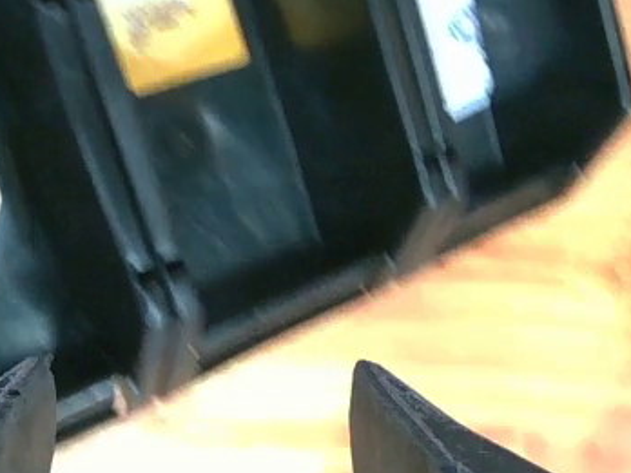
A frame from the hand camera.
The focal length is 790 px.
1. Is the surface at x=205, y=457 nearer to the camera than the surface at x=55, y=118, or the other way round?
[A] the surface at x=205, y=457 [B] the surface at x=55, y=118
B
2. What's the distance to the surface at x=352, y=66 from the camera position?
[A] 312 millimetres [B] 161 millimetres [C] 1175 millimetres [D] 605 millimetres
A
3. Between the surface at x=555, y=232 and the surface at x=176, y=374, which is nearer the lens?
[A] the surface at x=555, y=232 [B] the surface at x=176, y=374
B
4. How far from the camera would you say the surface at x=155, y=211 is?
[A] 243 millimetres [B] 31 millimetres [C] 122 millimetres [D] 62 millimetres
A
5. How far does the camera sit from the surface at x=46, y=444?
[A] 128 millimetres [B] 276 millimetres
A
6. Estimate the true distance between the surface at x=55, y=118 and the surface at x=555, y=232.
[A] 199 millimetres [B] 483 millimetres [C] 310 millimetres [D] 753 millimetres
C
